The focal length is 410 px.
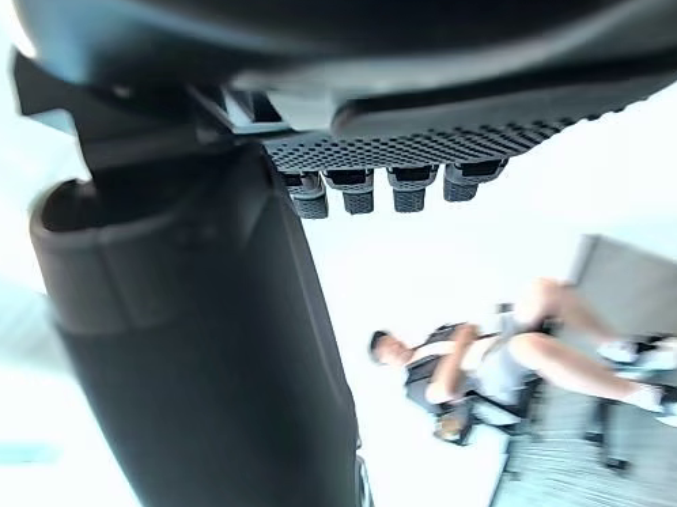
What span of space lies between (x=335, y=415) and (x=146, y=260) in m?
0.038

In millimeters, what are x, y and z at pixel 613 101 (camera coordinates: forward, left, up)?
(53, -37, 20)

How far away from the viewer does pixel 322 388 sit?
2.57 inches

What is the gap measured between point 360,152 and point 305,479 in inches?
2.25

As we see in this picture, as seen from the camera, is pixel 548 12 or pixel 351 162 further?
pixel 351 162

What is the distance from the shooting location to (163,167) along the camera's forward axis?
0.054 meters

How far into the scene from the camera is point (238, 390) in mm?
55

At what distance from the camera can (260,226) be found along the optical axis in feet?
0.190

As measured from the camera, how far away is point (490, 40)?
0.045 meters

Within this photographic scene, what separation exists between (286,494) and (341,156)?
59 mm

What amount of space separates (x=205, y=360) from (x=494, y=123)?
5.4cm

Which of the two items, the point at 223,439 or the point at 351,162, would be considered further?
the point at 351,162

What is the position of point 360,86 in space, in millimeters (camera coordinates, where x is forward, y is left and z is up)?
(52, -3, 20)

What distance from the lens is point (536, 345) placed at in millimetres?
1193

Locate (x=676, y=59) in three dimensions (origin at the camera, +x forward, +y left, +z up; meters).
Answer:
(0.047, -0.040, 0.023)

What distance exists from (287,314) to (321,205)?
77 mm

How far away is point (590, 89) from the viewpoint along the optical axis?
0.051m

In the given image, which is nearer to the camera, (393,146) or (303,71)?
(303,71)

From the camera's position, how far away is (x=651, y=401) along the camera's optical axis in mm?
1126

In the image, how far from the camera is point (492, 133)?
68 mm
